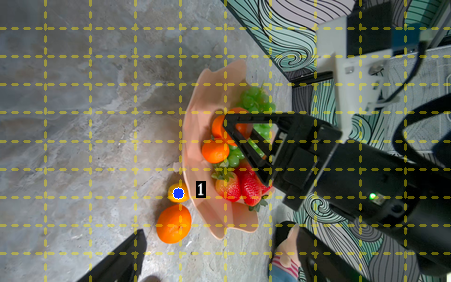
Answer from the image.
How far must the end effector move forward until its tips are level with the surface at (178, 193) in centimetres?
10.0
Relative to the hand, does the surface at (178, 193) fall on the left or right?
left
